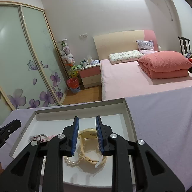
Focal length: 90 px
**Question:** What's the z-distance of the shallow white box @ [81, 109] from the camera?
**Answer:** 26.7 cm

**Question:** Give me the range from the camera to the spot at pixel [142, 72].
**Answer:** 107.8 cm

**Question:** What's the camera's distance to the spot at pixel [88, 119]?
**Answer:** 25.1 cm

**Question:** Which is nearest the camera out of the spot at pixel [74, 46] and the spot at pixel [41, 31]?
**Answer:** the spot at pixel [41, 31]

